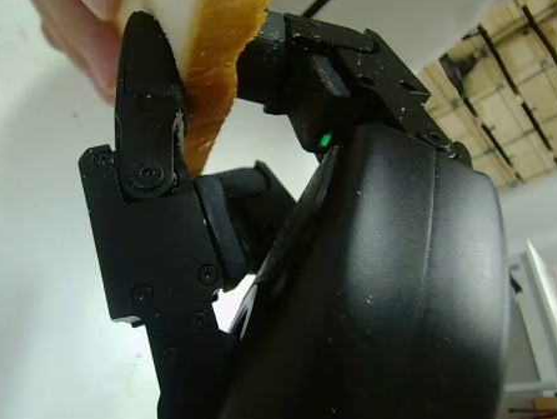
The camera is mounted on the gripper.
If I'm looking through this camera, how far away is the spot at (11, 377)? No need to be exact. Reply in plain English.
The spot at (11, 377) lies at roughly 175 millimetres from the camera.
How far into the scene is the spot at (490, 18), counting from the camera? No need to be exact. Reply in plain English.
The estimated depth of the spot at (490, 18) from the camera is 2643 millimetres.
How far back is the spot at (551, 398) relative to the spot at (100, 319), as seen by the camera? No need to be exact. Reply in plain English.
Subtracting the depth of the spot at (100, 319) from that of the spot at (551, 398) gives 2603 millimetres.
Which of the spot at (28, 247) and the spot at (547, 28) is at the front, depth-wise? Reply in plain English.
Between the spot at (28, 247) and the spot at (547, 28), the one more in the foreground is the spot at (28, 247).
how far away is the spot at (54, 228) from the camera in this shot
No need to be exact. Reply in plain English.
The camera sees the spot at (54, 228) at a depth of 225 millimetres.
